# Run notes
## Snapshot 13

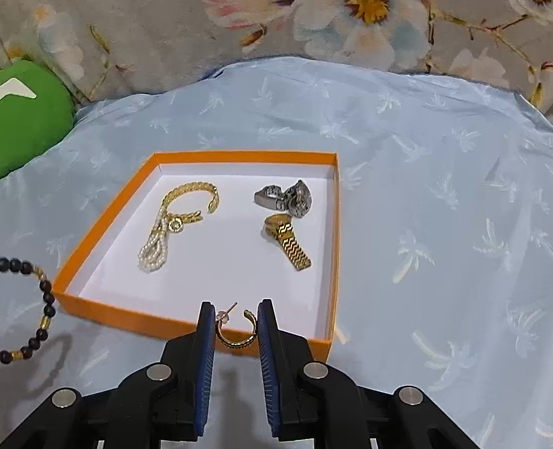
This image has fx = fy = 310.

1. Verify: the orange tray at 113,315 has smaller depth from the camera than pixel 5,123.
Yes
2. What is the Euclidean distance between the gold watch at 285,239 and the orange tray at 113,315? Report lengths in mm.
The segment joining the gold watch at 285,239 and the orange tray at 113,315 has a length of 144 millimetres.
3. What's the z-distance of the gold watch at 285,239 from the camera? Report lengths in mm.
In camera coordinates, the gold watch at 285,239 has a depth of 253 millimetres.
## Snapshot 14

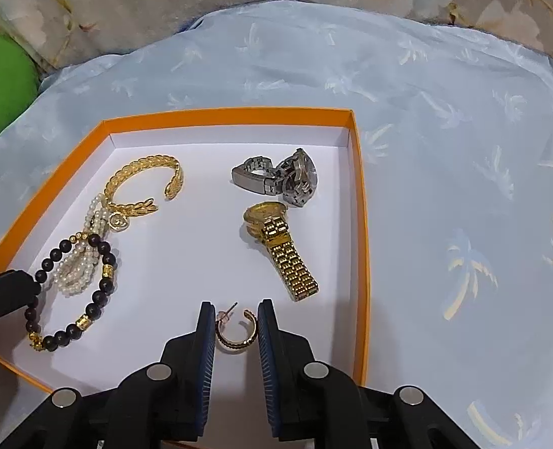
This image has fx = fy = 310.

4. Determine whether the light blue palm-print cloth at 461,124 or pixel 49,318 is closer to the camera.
In the depth comparison of the light blue palm-print cloth at 461,124 and pixel 49,318, the closer one is pixel 49,318.
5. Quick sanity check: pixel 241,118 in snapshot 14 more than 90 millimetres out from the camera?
Yes
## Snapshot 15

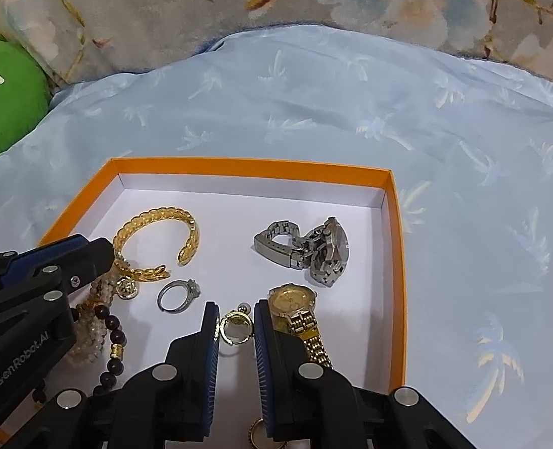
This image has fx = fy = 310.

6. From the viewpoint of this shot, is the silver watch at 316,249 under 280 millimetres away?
Yes
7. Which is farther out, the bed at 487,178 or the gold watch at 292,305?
In terms of distance to the camera, between the bed at 487,178 and the gold watch at 292,305 the larger belongs to the bed.
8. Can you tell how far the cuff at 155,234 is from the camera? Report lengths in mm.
The cuff at 155,234 sits 197 millimetres from the camera.
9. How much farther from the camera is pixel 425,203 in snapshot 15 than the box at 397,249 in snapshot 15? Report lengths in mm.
With the box at 397,249 in snapshot 15 set to zero depth, pixel 425,203 in snapshot 15 sits at 55 millimetres.
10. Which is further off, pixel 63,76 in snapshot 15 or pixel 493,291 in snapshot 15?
Between pixel 63,76 in snapshot 15 and pixel 493,291 in snapshot 15, the greater distance from the camera belongs to pixel 63,76 in snapshot 15.
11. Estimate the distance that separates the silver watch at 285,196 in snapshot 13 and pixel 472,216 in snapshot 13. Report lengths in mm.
The segment joining the silver watch at 285,196 in snapshot 13 and pixel 472,216 in snapshot 13 has a length of 188 millimetres.
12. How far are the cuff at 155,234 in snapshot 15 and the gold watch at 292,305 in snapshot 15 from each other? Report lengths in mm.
The cuff at 155,234 in snapshot 15 and the gold watch at 292,305 in snapshot 15 are 110 millimetres apart.
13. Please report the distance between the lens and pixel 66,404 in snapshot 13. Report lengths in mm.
The camera sees pixel 66,404 in snapshot 13 at a depth of 54 millimetres.
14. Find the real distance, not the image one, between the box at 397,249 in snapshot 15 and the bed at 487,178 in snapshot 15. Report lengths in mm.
Measured in 3D, the distance from the box at 397,249 in snapshot 15 to the bed at 487,178 in snapshot 15 is 137 millimetres.
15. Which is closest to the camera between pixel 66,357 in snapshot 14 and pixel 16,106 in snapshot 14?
From the camera's viewpoint, the closer of pixel 66,357 in snapshot 14 and pixel 16,106 in snapshot 14 is pixel 66,357 in snapshot 14.
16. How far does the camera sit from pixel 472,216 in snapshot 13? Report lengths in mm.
The camera is separated from pixel 472,216 in snapshot 13 by 263 millimetres.
